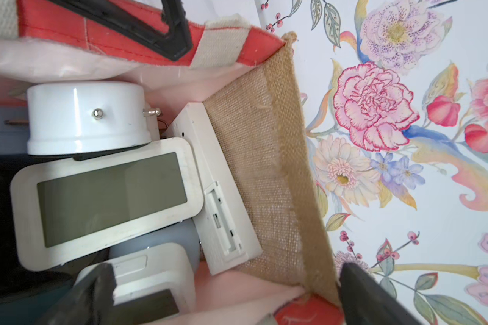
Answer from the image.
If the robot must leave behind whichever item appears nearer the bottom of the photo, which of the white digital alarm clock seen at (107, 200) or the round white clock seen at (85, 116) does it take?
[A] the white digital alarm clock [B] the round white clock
B
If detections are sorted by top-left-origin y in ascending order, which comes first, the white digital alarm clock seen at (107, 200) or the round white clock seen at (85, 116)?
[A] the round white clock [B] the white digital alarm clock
A
